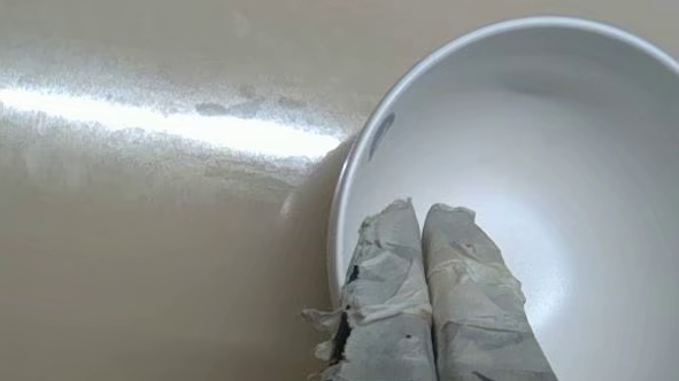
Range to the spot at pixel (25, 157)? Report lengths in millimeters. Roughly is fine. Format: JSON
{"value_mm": 213}
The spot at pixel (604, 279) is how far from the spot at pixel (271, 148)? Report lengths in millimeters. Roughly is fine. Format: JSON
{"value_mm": 103}
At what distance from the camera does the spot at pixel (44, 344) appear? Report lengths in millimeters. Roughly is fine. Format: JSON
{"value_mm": 207}
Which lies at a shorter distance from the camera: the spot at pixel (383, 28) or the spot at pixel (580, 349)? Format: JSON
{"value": "spot at pixel (580, 349)"}
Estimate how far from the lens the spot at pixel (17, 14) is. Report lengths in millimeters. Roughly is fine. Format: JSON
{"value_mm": 217}
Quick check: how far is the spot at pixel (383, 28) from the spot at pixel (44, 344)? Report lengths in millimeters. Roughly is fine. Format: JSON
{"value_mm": 138}
